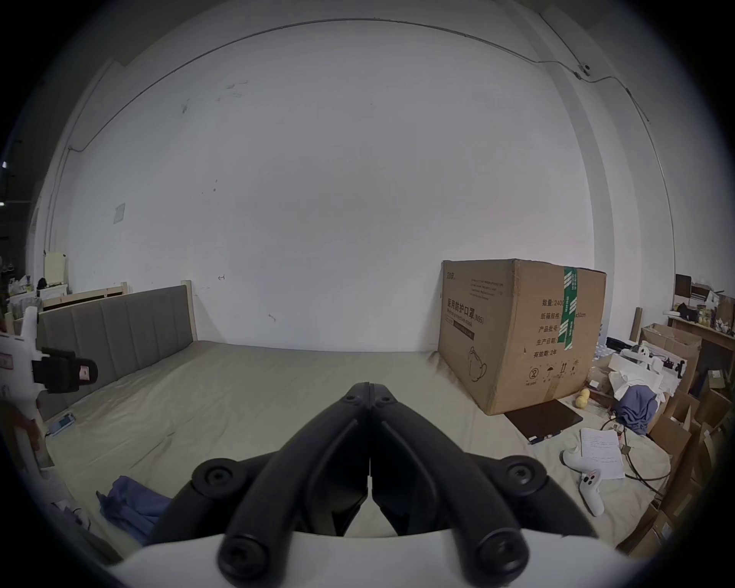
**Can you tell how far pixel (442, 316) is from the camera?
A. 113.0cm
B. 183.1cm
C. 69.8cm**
A. 113.0cm

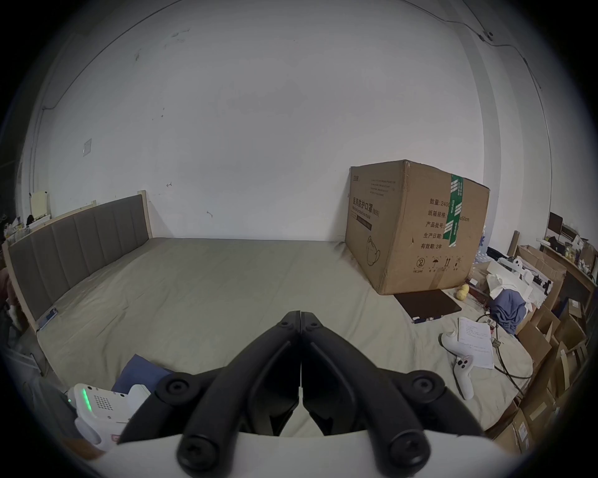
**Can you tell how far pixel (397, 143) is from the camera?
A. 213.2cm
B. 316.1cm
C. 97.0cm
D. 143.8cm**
C. 97.0cm

